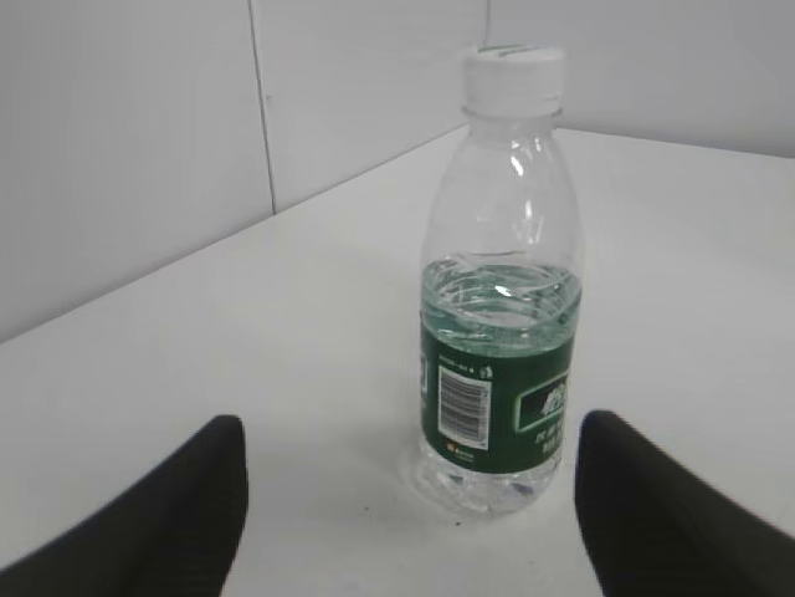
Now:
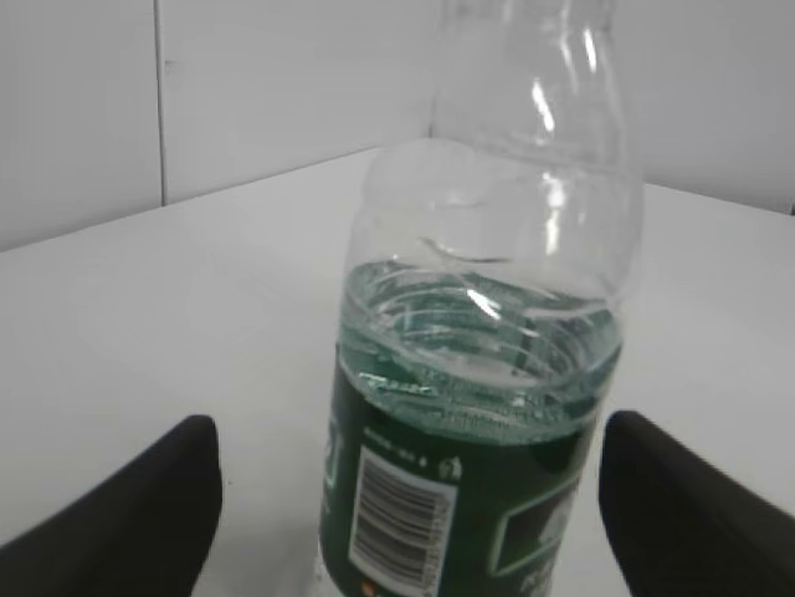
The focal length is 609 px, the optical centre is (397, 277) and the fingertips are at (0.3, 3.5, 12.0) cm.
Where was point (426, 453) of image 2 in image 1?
[472, 365]
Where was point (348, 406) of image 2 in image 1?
[430, 345]
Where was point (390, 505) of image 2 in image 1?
[457, 396]
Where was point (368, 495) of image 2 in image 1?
[445, 392]
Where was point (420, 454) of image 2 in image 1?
[469, 366]
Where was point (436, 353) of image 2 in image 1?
[476, 313]
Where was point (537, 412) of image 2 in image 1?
[534, 339]
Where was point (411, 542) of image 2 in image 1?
[471, 415]
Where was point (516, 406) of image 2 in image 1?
[522, 337]
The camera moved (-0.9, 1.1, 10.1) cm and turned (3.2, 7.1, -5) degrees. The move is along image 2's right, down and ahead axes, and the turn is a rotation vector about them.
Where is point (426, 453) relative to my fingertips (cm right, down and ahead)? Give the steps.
Same point in image 1: (472, 365)
Lens distortion: small
With the camera's turn undone = (472, 365) rotated by (-3.2, -7.1, 5) degrees = (387, 402)
Disparity in y = 402 - 453 = -51 px
Pixels from centre = 402 - 277 = 125 px
Depth = (focal length × move down - pixels from centre × move ahead) / disparity = (609 × 1.1 - 125 × 10.1) / (-51) = (669.9 - 1262.5) / (-51) = -592.6 / (-51) = 11.6 cm
Right of the camera = (x - centre x) × depth / focal length = (426 - 397) × 11.6 / 609 = 0.6 cm
Down from the camera = (y - centre y) × depth / focal length = (453 - 277) × 11.6 / 609 = 3.4 cm
Offset = (right, down, depth) - fingertips = (0.6, 3.4, 11.6) - (0.3, 3.5, 12.0) = (0.3, -0.1, -0.4) cm
Would closing now pinch that exact spot? yes
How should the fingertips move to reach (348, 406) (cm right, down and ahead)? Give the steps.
Same point in image 1: (430, 345)
Lens distortion: small
With the camera's turn undone = (430, 345) rotated by (-3.2, -7.1, 5) degrees = (347, 379)
Disparity in y = 379 - 406 = -27 px
Pixels from centre = 379 - 277 = 102 px
Depth = (focal length × move down - pixels from centre × move ahead) / disparity = (609 × 1.1 - 102 × 10.1) / (-27) = (669.9 - 1030.2) / (-27) = -360.3 / (-27) = 13.3 cm
Right of the camera = (x - centre x) × depth / focal length = (348 - 397) × 13.3 / 609 = -1.1 cm
Down from the camera = (y - centre y) × depth / focal length = (406 - 277) × 13.3 / 609 = 2.8 cm
Offset = (right, down, depth) - fingertips = (-1.1, 2.8, 13.3) - (0.3, 3.5, 12.0) = (-1.4, -0.7, 1.3) cm
Would closing now pinch that exact spot? maybe
